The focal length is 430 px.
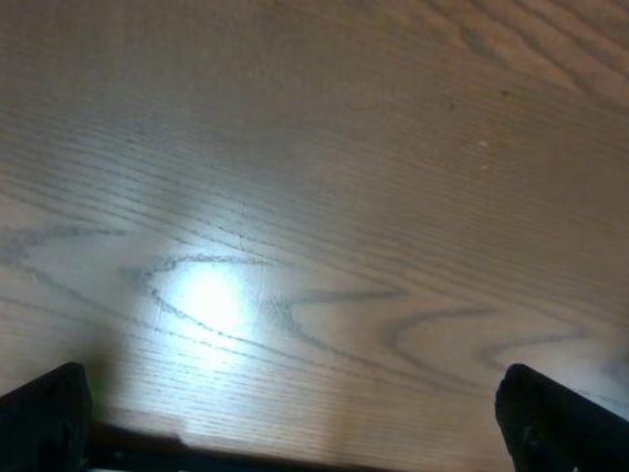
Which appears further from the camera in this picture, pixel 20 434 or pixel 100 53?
pixel 100 53

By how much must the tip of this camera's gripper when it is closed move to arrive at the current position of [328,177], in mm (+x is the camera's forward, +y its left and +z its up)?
(209, -15, 75)

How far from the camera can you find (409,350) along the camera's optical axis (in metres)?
0.38

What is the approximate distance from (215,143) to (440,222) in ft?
0.58

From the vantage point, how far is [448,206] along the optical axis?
32.7cm

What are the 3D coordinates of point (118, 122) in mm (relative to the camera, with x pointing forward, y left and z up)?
(267, 126, 73)

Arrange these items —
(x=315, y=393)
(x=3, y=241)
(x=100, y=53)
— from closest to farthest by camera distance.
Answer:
(x=100, y=53) → (x=3, y=241) → (x=315, y=393)

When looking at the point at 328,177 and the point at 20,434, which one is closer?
the point at 20,434

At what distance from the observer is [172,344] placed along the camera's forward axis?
0.34m

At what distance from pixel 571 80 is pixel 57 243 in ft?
1.24

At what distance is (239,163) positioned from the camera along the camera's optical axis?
0.951 feet

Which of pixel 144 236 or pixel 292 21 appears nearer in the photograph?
pixel 292 21

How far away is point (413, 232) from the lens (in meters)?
0.33

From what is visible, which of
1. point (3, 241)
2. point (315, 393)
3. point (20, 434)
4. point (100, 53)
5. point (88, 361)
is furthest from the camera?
point (315, 393)

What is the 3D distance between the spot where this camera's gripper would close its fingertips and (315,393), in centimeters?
30.6

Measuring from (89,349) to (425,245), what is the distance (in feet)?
0.91

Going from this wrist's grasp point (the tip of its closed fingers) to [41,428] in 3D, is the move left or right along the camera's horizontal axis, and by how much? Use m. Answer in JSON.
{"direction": "left", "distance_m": 0.045}

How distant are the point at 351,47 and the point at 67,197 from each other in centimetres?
21.4

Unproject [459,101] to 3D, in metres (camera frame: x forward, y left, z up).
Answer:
(0.297, -0.099, 0.092)

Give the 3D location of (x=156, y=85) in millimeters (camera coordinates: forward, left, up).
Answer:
(262, 100, 95)

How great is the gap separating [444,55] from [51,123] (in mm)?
258

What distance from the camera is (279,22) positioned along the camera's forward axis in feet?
0.85

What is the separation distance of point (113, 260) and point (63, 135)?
0.302 ft

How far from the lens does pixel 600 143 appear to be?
326mm

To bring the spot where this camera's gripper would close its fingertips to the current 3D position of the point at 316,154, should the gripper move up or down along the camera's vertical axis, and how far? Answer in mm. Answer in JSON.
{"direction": "up", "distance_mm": 91}

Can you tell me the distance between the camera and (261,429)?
38.8cm

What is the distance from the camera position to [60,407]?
0.08 m
